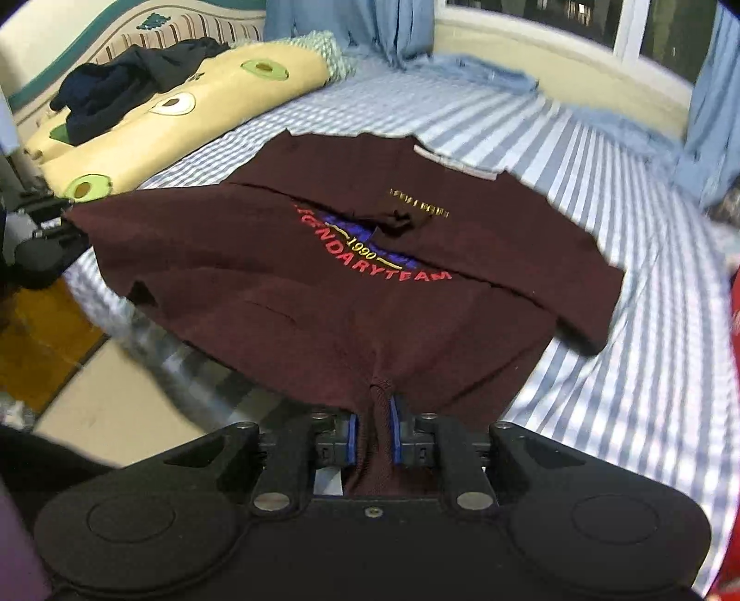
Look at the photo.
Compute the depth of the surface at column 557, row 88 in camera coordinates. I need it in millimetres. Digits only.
1007

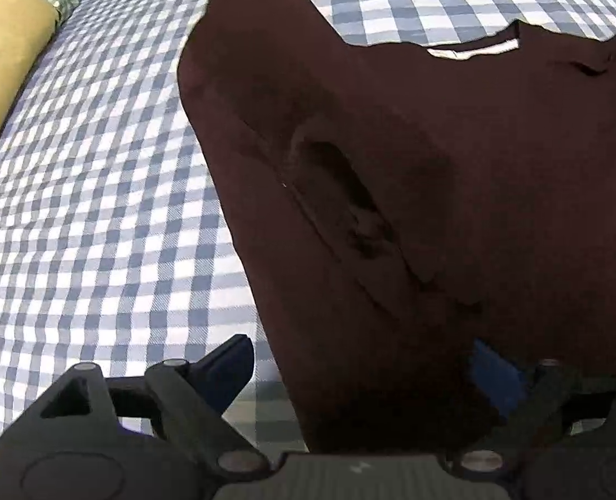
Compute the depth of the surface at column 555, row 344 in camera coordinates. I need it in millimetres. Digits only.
184

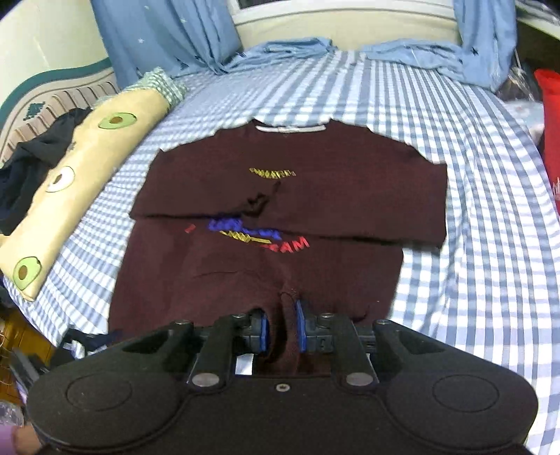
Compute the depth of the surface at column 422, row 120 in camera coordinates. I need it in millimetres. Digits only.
543

